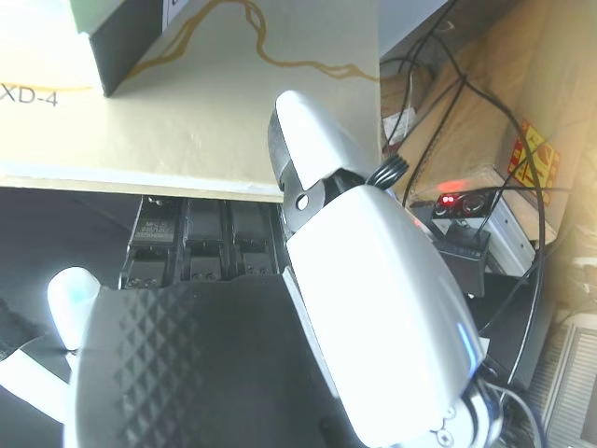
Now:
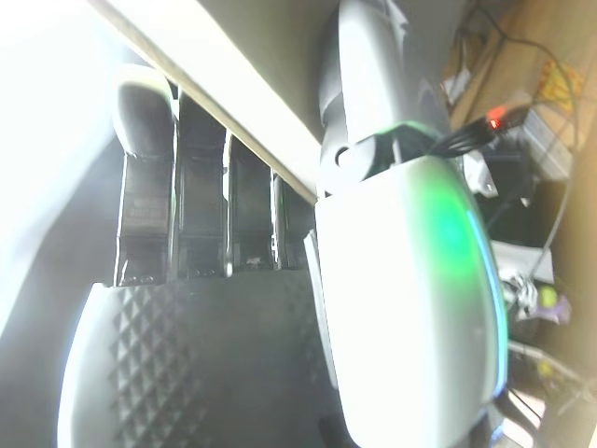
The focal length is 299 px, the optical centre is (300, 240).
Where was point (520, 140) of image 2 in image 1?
[482, 232]
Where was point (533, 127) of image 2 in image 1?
[498, 216]
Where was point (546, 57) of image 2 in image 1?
[520, 121]
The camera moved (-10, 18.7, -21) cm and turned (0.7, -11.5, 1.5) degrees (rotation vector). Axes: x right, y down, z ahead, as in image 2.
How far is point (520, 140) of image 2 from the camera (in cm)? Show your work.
In image 1: (482, 232)
Lens distortion: too large to triangulate
Depth by eye ~ 57.3 cm
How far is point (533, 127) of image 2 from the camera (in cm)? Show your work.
In image 1: (498, 216)
Lens distortion: too large to triangulate
Depth by eye ~ 56.1 cm
